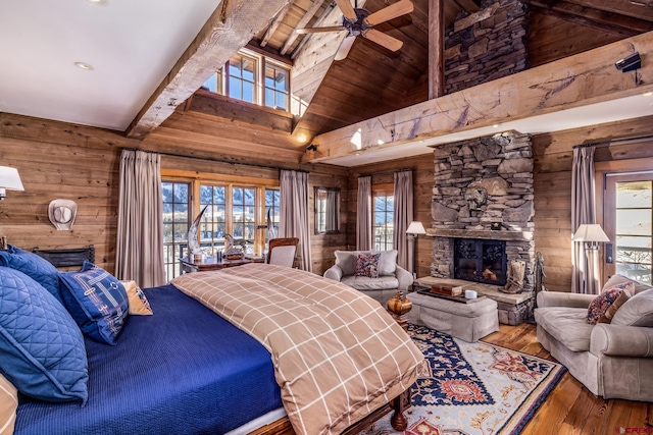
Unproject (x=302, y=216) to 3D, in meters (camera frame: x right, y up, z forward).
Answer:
(-0.46, 0.02, 6.09)

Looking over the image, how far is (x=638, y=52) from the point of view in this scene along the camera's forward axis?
2.39 metres

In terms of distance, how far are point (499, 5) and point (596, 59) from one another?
2.87 metres

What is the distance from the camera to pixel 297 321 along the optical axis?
64.1 inches

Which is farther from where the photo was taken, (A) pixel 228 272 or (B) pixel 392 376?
(A) pixel 228 272

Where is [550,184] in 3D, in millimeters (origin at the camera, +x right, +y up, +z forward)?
(3077, 449, 4383)

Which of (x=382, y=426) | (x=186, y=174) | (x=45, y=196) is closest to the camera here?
(x=382, y=426)

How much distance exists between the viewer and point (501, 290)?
4.30 metres

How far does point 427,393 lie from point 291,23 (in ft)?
16.6

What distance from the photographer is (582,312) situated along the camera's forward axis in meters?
3.01

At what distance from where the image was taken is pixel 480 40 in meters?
4.91

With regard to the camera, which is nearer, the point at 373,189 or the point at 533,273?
the point at 533,273

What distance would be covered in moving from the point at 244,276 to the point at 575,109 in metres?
3.73

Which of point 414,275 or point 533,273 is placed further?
point 414,275

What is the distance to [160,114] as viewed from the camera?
3.38 metres

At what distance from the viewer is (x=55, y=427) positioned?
0.96 meters

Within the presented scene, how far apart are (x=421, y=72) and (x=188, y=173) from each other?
14.1 feet

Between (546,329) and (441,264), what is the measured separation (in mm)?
2154

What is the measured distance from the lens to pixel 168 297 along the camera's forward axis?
2291 millimetres

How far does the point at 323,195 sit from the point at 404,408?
500 centimetres

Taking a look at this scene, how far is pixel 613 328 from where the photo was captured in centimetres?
235

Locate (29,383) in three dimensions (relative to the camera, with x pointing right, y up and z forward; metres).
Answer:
(-0.95, -0.53, 1.02)

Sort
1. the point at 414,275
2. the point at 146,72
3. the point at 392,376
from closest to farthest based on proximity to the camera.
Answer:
the point at 392,376 < the point at 146,72 < the point at 414,275
